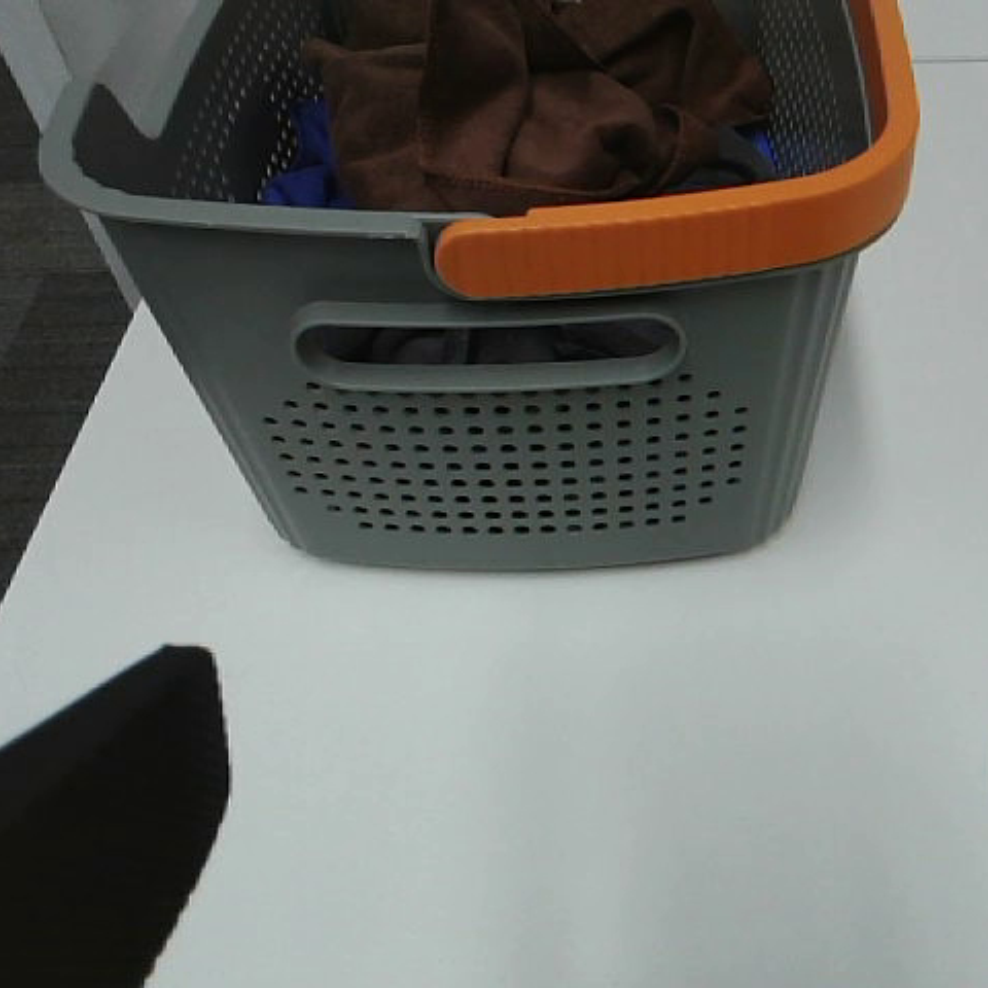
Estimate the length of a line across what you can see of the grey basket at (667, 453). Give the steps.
Physical span ≈ 29.1 cm
Opposite edges: (42, 149), (793, 502)
Span in pixels = √((793 − 42)² + (502 − 149)²) = 830 px
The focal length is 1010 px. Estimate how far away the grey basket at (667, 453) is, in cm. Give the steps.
Depth = focal length × physical span / span in pixels = 1010 × 29.1 / 830 = 35.4 cm
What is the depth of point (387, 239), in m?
0.282
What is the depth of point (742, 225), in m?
0.281
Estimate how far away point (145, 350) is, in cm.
52.2
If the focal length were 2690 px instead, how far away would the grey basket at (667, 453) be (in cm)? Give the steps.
Depth = focal length × physical span / span in pixels = 2690 × 29.1 / 830 = 94.3 cm
